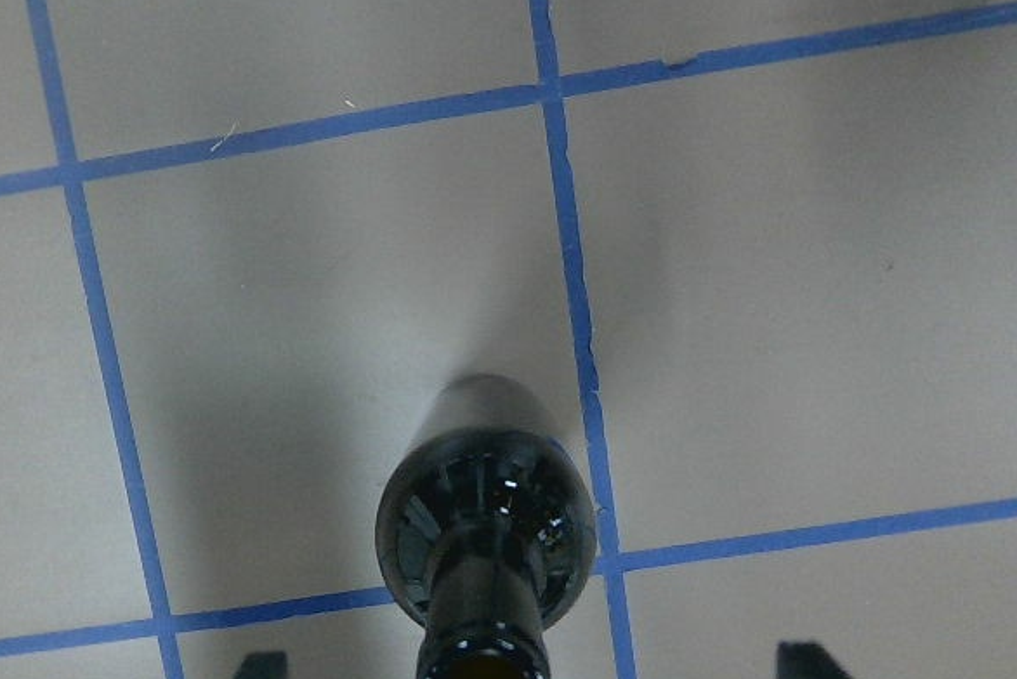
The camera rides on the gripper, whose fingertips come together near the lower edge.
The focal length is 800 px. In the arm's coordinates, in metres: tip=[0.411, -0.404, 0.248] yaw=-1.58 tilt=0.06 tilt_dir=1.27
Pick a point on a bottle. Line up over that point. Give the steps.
Bottle: at (483, 540)
Going straight down, the gripper lands at: (527, 648)
Error right in the image ≈ -0.011 m
Error up in the image ≈ 0.006 m
Image right, in the arm's axes = (cos(yaw), sin(yaw)) = (cos(-1.58), sin(-1.58)) = (-0.009, -1.000)
Image up, in the arm's axes = (-sin(yaw), cos(yaw)) = (1.000, -0.009)
Move = error right * image right + error up * image up = -0.011 * (-0.009, -1.000) + 0.006 * (1.000, -0.009) = (0.006, 0.011) m
New position = tip + move = (0.411, -0.404) + (0.006, 0.011) = (0.417, -0.393) m
Length of the move = sqrt(0.006^2 + 0.011^2) = 0.013 m
Lined up to begin with (within 0.02 m)? 0.013 < 0.02, so yes
